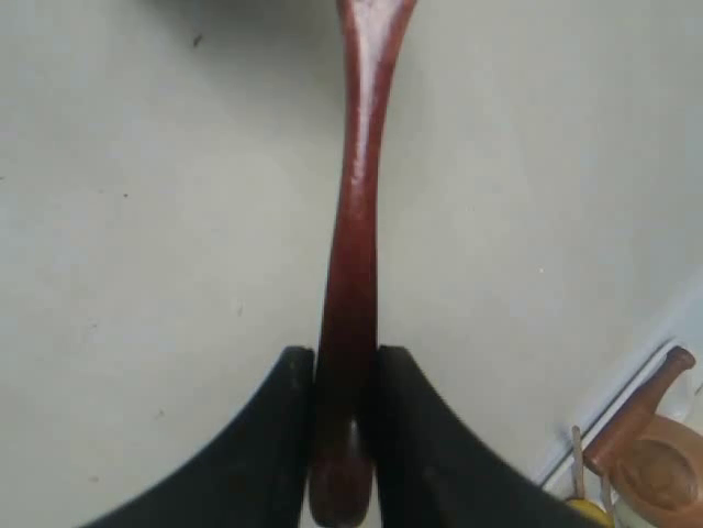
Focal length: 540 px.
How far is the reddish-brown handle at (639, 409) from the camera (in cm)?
51.5
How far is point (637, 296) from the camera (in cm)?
47.8
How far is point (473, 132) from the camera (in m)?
0.282
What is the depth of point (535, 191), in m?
0.334
